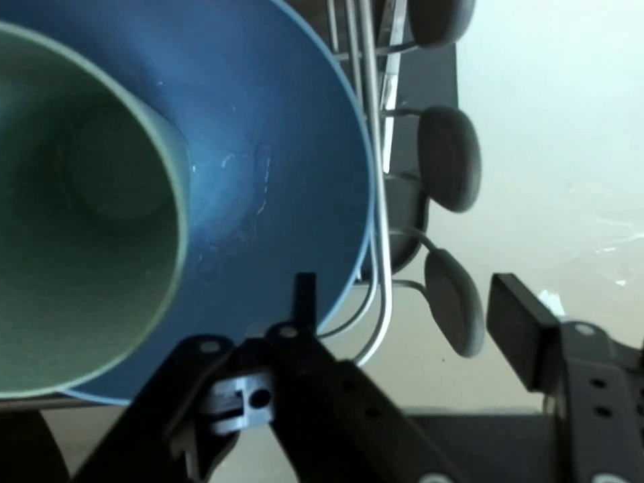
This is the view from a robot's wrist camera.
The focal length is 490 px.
> Range to the spot at (444,354), in cm? A rough figure will do.
35
> The spot at (618,164): less than 20 centimetres from camera?
no
> I need the depth offset of the spot at (412,330) relative to the spot at (580,58), please. Measure in cm. A rough figure will do.
6
> Work out how far the spot at (529,225) is from the camera's viewpoint. Measure in cm. A rough figure will do.
31
